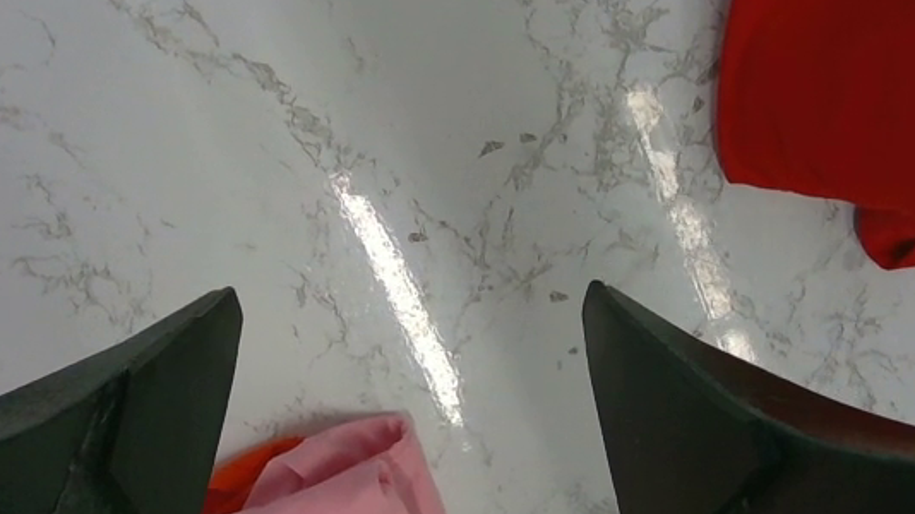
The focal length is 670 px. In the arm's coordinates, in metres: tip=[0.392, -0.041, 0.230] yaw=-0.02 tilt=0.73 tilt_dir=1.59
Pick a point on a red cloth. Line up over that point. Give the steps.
Red cloth: pixel (838, 55)
Spot straight below the gripper: (426, 193)
Error right in the image ~ 0.194 m
Error up in the image ~ 0.069 m
Image right, in the arm's axes = (cos(yaw), sin(yaw)) = (cos(-0.02), sin(-0.02)) = (1.000, -0.020)
Image up, in the arm's axes = (-sin(yaw), cos(yaw)) = (0.020, 1.000)
Move = error right * image right + error up * image up = 0.194 * (1.000, -0.020) + 0.069 * (0.020, 1.000) = (0.195, 0.065) m
New position = tip + move = (0.392, -0.041) + (0.195, 0.065) = (0.587, 0.024) m
Length of the move = sqrt(0.195**2 + 0.065**2) = 0.206 m
Lined up to begin with (within 0.02 m)? 0.206 >= 0.02, so no
